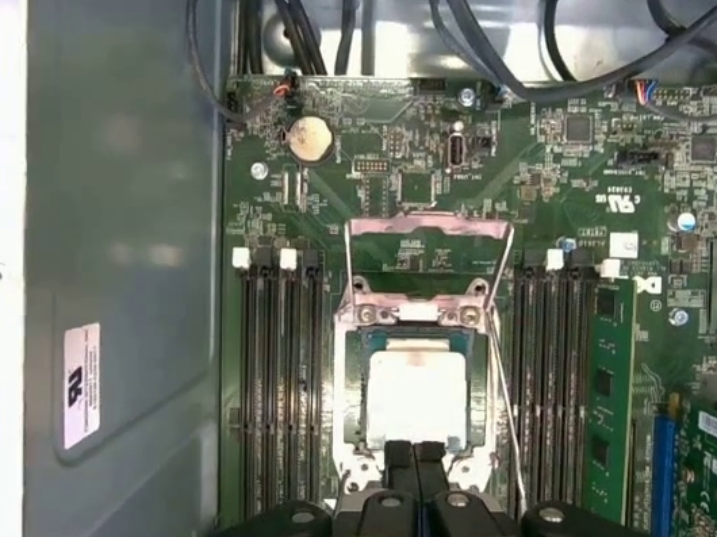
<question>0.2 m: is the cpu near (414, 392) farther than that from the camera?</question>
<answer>Yes</answer>
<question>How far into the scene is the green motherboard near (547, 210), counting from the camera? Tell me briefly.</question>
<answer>The distance from the camera to the green motherboard near (547, 210) is 0.243 m.</answer>
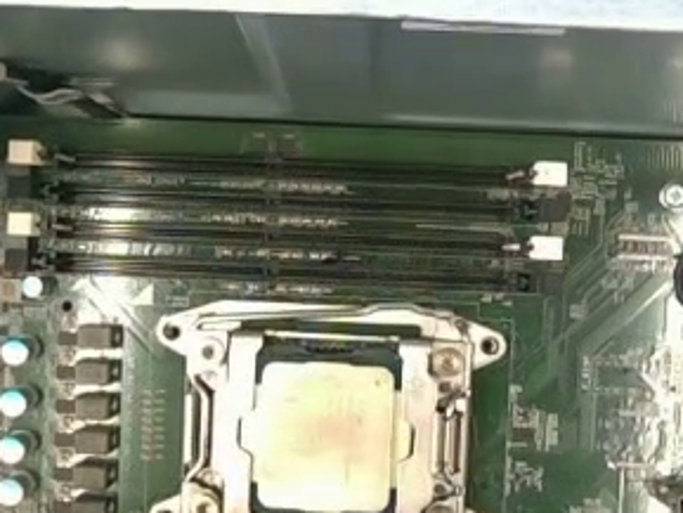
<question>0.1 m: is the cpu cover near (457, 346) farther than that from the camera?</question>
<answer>Yes</answer>
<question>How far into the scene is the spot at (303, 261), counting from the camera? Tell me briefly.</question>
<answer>The distance from the camera to the spot at (303, 261) is 0.277 m.</answer>
